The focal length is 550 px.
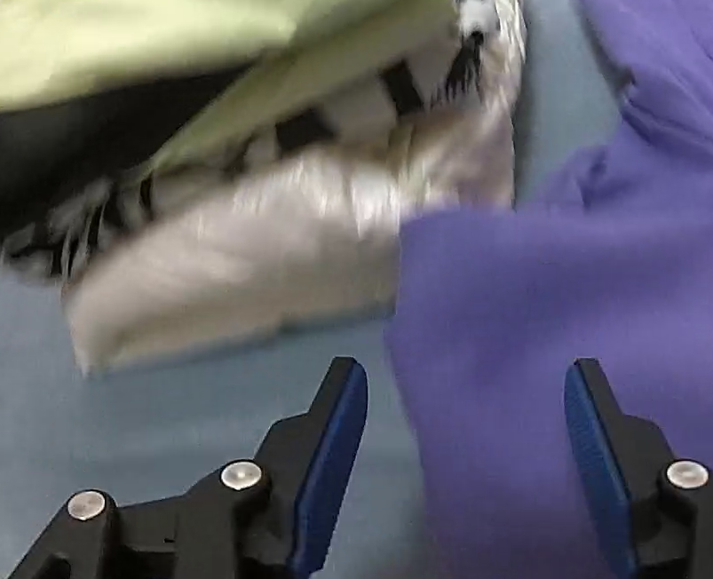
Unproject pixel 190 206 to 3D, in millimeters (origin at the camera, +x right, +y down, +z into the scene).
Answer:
(-77, -36, 241)

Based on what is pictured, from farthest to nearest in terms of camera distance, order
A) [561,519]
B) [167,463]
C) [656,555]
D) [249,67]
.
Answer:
[167,463] > [249,67] > [561,519] > [656,555]

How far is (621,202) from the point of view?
232mm

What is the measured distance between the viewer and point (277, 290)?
0.845 feet

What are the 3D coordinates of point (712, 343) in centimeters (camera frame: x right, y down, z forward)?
(11.7, 2.1, 15.6)

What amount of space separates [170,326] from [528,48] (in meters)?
0.295

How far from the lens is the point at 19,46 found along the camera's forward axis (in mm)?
230

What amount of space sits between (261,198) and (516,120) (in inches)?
6.74

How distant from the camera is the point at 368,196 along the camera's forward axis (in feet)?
0.719

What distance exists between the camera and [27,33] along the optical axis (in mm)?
235

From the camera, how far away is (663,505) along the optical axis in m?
0.067

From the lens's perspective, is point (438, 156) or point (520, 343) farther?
point (438, 156)

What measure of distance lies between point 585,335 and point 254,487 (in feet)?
0.415

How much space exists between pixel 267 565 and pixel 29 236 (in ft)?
0.933

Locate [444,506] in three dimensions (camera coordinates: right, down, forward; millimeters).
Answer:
(24, 66, 156)

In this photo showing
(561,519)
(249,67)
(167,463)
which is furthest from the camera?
(167,463)

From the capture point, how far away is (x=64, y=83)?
0.638 feet

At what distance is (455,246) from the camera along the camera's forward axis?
0.601 feet

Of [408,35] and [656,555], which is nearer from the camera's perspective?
[656,555]

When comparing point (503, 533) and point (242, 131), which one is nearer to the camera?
point (503, 533)

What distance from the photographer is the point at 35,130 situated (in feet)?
0.681

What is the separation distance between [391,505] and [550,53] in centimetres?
29.9

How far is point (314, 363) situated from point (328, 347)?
0.011 meters
